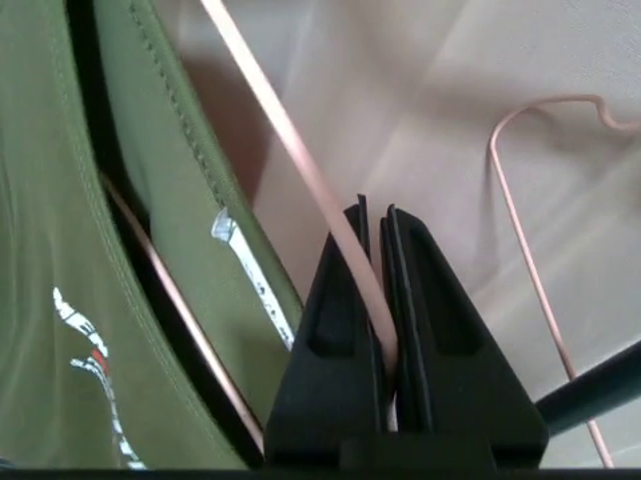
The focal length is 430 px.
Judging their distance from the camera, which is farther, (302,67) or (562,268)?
(562,268)

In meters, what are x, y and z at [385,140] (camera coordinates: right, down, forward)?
(0.046, -0.071, 0.307)

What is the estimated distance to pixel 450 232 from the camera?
0.363 meters

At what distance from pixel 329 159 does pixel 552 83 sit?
156mm

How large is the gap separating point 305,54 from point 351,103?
0.145 ft

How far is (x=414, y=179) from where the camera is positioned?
12.92 inches

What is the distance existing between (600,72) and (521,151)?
0.067 m

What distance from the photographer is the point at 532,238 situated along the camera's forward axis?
1.172ft

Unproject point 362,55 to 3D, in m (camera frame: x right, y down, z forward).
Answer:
(0.026, -0.114, 0.265)

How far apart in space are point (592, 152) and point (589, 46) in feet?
0.260

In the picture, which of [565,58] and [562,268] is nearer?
[565,58]

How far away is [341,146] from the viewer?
0.314 metres

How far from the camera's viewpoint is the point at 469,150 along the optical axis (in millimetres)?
303

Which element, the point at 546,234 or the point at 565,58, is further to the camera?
the point at 546,234

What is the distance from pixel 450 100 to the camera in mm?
279

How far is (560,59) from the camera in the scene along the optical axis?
24.8 cm

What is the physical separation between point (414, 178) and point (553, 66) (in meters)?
0.117

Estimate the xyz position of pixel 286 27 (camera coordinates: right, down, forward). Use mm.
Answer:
(-20, -125, 255)

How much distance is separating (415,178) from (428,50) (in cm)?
9.7

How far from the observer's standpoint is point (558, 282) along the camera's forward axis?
15.57 inches

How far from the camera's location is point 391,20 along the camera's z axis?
0.812ft
